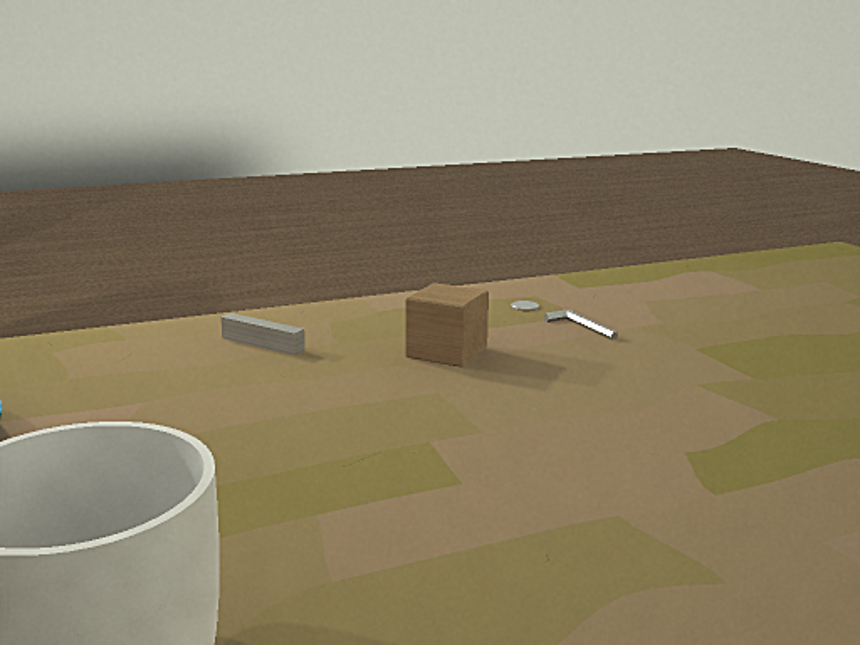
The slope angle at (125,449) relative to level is 90 deg.
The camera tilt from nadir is 72 deg.
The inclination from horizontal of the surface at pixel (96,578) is 90 deg.
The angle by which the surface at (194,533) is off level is 90 deg.
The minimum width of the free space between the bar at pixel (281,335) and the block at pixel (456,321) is 6.8 centimeters.
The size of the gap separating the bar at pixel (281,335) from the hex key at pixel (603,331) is 18.0 centimeters.
